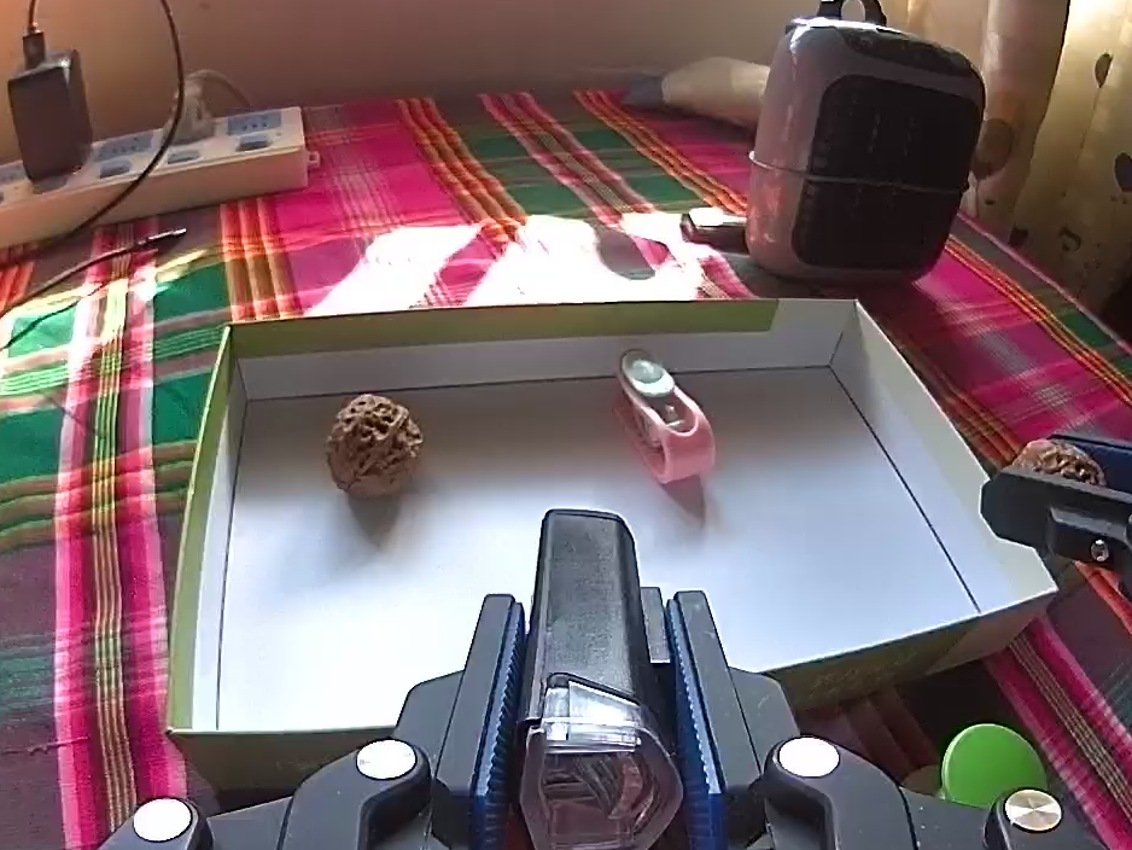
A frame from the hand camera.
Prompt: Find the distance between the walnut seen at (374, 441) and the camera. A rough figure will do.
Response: It's roughly 8 inches from the lens.

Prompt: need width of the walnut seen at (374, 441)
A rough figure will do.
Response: Somewhere near 1 inch.

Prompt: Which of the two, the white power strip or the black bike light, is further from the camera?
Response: I think the white power strip.

